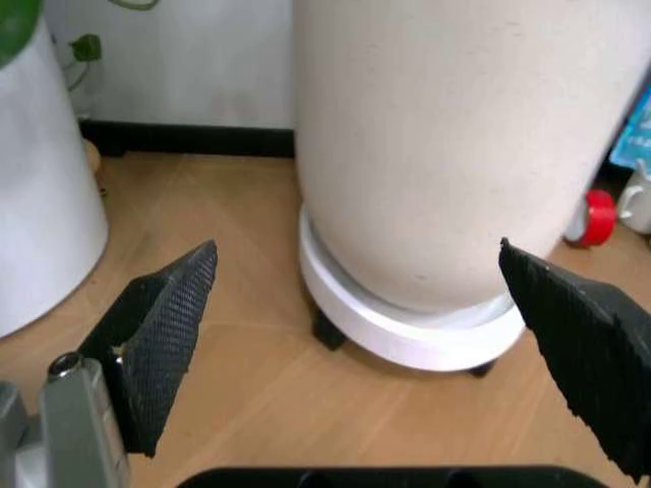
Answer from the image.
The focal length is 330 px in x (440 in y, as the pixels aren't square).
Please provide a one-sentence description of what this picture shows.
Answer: The black fingers of a gripper are positioned before a large off-white pot resting on a white wheeled base on a wooden floor, with another white container to the left and a few small items to the right.
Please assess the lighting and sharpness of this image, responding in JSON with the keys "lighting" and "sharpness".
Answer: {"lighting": "bright", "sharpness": "slightly soft"}
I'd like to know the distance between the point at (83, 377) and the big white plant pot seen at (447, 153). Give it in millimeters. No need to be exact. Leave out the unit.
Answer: 292
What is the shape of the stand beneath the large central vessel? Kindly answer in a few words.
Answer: Round, like a shallow dish.
